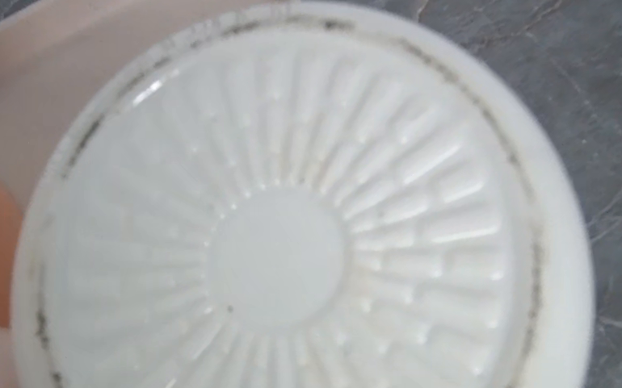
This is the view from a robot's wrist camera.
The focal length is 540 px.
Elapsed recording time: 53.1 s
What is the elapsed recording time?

The elapsed recording time is 53.1 s.

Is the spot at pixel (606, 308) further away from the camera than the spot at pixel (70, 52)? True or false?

false

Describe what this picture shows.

A close, slightly blurry view of a round white object with ridges spreading from a smooth centre and a dark, dirty-looking ring near its rim, with a grey marbled surface behind it.

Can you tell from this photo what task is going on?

No, the close view of a white object doesn't make the task clear.

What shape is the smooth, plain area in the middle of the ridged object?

A circle

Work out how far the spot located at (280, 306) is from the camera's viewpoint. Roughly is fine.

Maybe 77 millimeters.

